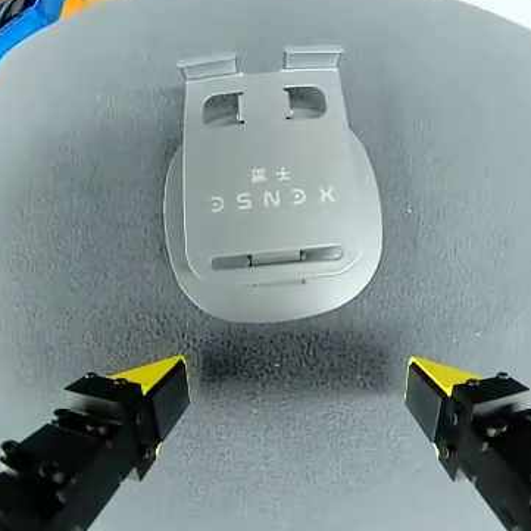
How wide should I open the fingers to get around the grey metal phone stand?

~3.3in.

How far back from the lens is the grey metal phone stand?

~3.9in.

